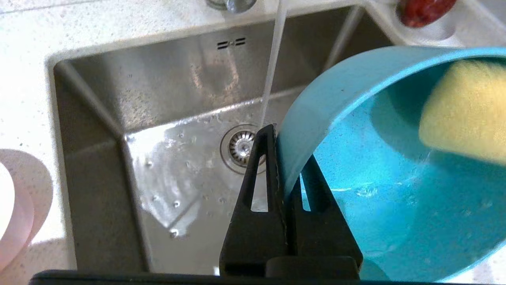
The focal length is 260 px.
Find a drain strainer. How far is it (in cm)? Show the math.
Position in the image: (238, 139)
Opposite edges: (230, 168), (242, 124)
Size in the image = √((242 − 230)² + (168 − 124)²) = 46 px
Real size ≈ 9.9 cm
Distance from the camera = focal length × real size / size in the image = 260 × 9.9 / 46 = 56.0 cm
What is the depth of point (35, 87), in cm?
30.7
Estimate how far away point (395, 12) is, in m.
0.401
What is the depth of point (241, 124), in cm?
55.1
